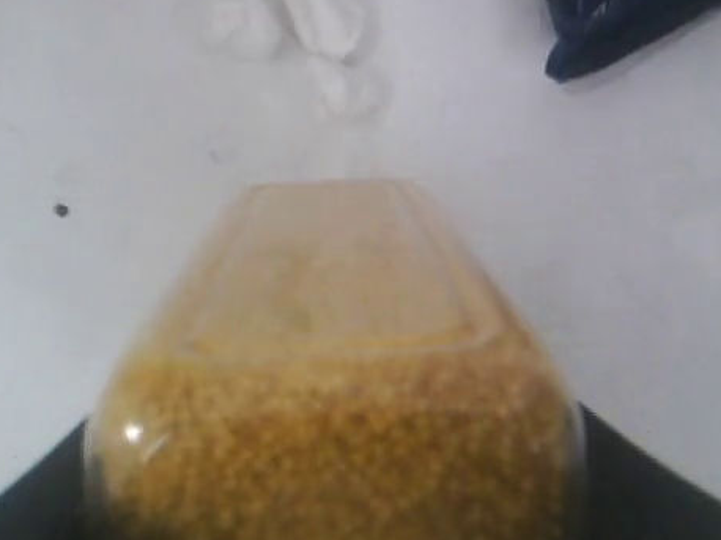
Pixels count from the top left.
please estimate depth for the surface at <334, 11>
about 22.3 cm
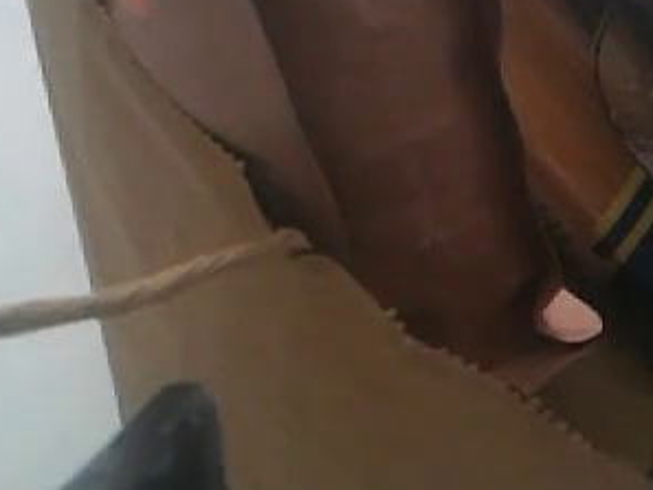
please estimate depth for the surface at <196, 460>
about 10.5 cm
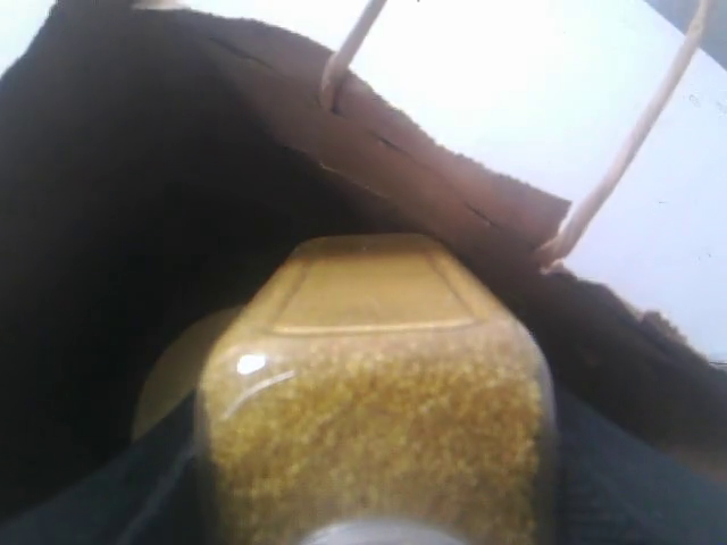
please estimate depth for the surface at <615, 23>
about 44.5 cm
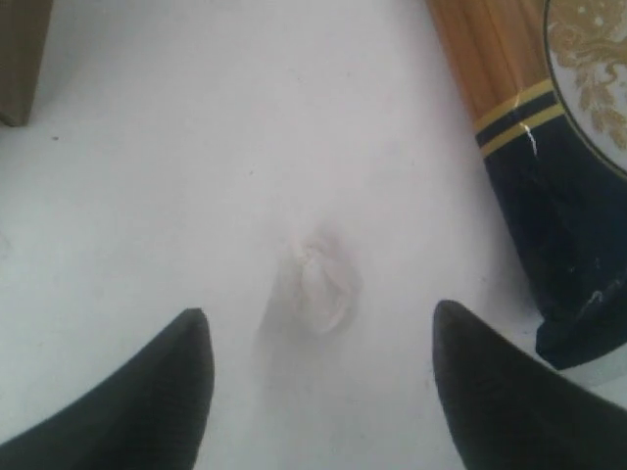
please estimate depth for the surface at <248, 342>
about 14.8 cm
